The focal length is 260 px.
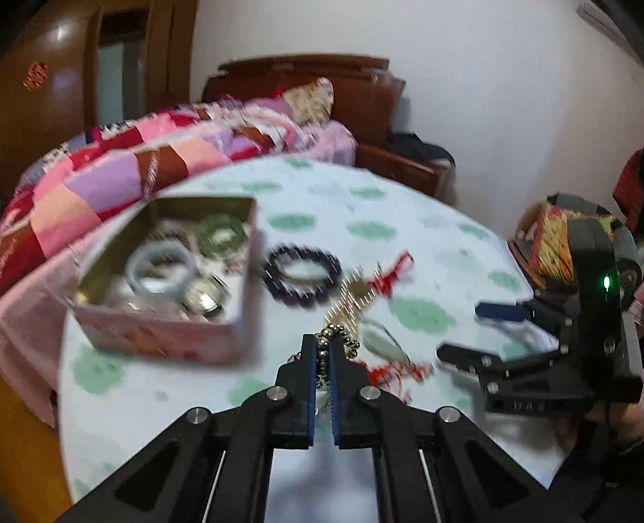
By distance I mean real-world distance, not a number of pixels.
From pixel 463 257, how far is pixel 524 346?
0.151 metres

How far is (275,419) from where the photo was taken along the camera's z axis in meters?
0.068

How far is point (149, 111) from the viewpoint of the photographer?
2.166 m

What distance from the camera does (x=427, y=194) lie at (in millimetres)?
1330

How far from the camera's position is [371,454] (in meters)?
0.125

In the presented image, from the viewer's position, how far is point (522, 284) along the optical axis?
29.0 cm

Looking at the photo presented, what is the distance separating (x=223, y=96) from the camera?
1.882 meters

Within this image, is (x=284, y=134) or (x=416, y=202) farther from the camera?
(x=284, y=134)

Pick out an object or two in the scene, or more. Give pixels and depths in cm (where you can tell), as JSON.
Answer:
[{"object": "green bangle", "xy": [222, 234]}, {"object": "pink tin box", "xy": [157, 322], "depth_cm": 14.1}, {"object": "silver bead strand", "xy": [322, 341]}, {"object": "pale bangle", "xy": [159, 272]}]

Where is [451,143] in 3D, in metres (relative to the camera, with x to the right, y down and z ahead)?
(0.853, -0.794, 1.429)

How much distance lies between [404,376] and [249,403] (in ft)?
0.479

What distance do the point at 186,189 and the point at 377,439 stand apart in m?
0.453

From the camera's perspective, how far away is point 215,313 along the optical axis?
20.6 centimetres

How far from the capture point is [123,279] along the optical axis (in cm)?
21.0

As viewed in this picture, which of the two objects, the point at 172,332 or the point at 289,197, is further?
the point at 289,197

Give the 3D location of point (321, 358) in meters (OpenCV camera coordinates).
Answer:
(0.000, 0.042, 0.108)

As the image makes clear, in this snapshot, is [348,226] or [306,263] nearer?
[306,263]

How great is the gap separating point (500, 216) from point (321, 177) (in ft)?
5.246
